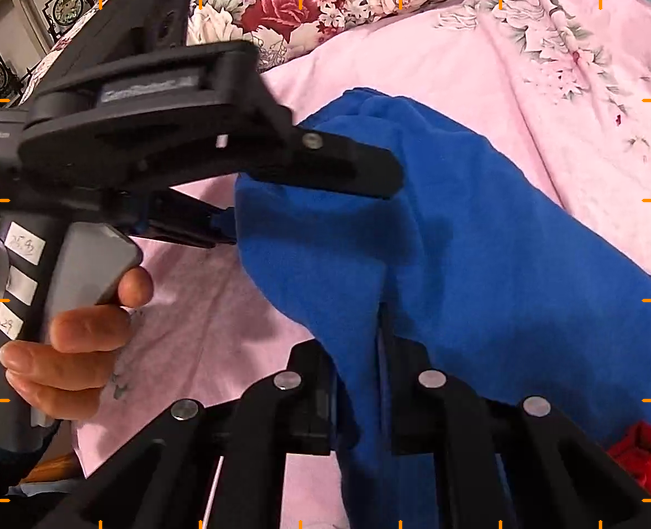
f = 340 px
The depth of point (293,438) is 7.1 cm.
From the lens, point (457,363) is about 12.5 cm away.
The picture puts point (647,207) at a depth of 14.1 cm.
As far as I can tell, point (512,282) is 12.9 cm from the camera.
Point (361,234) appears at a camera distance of 13.9 cm.
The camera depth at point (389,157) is 11.3 cm.
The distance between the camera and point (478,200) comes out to 14.4 cm.
